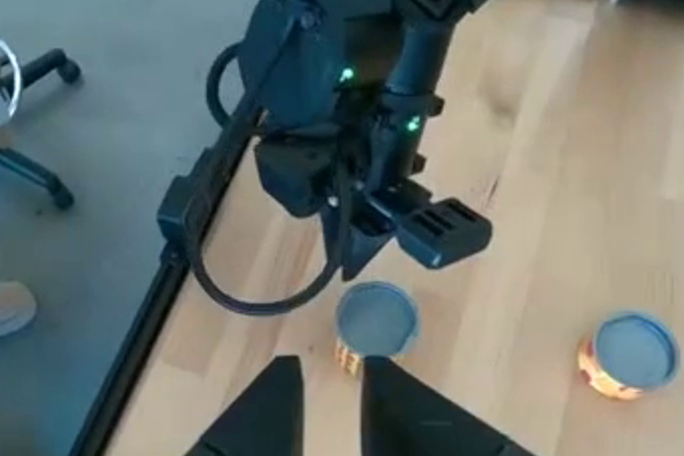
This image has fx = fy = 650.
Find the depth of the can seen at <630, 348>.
50.2 centimetres
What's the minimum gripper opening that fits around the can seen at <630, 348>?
7.4 centimetres
